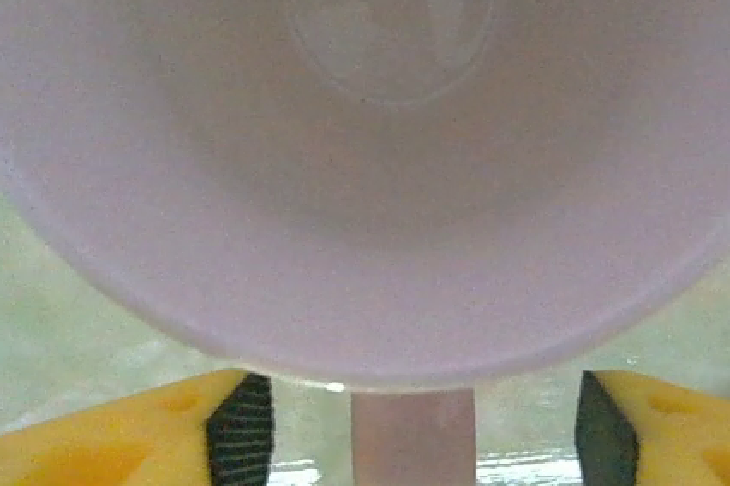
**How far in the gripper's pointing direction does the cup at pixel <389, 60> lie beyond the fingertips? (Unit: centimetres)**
Still 7.7 cm.

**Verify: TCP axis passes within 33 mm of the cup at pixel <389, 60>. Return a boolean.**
true

